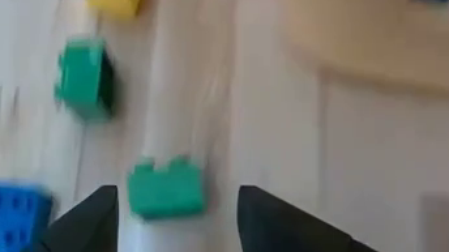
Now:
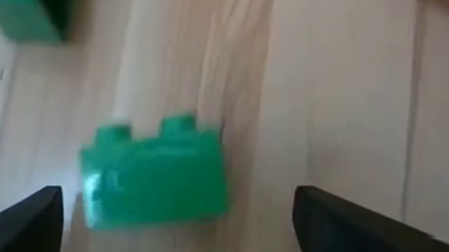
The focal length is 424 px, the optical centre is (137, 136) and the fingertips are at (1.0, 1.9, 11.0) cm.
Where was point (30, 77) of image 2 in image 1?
[93, 140]
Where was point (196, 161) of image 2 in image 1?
[188, 182]
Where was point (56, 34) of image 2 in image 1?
[107, 114]
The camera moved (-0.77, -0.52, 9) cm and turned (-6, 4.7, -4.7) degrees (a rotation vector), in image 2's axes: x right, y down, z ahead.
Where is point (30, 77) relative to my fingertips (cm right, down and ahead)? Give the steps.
Match in image 1: (93, 140)
Lens distortion: small
With the camera's turn undone = (93, 140) rotated by (6, -4.7, 4.7) degrees = (59, 90)
Parallax in x = 59 − 30 = 29 px
Pixels from centre = 59 − 137 = -78 px
Depth = (focal length × move right − pixels from centre × move ahead) / parallax = (424 × (-0.77) − (-78) × 9) / 29 = (-326.48 − (-702)) / 29 = 375.52 / 29 = 12.9 cm
Right of the camera = (x − centre x) × depth / focal length = (30 − 137) × 12.9 / 424 = -3.3 cm
Down from the camera = (y − centre y) × depth / focal length = (77 − 136) × 12.9 / 424 = -1.8 cm
From the fingertips = (right, down, depth) − fingertips = (-3.3, -1.8, 12.9) − (1.0, 1.9, 11.0) = (-4.3, -3.7, 1.9) cm
Between the fingers? no
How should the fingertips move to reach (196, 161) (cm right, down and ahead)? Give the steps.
Match in image 1: (188, 182)
Lens distortion: small
With the camera's turn undone = (188, 182) rotated by (6, -4.7, 4.7) degrees = (151, 140)
Parallax in x = 151 − 196 = -45 px
Pixels from centre = 151 − 137 = 14 px
Depth = (focal length × move right − pixels from centre × move ahead) / parallax = (424 × (-0.77) − 14 × 9) / (-45) = (-326.48 − 126) / (-45) = -452.48 / (-45) = 10.1 cm
Right of the camera = (x − centre x) × depth / focal length = (196 − 137) × 10.1 / 424 = 1.4 cm
Down from the camera = (y − centre y) × depth / focal length = (161 − 136) × 10.1 / 424 = 0.6 cm
From the fingertips = (right, down, depth) − fingertips = (1.4, 0.6, 10.1) − (1.0, 1.9, 11.0) = (0.4, -1.3, -0.9) cm
Between the fingers? maybe
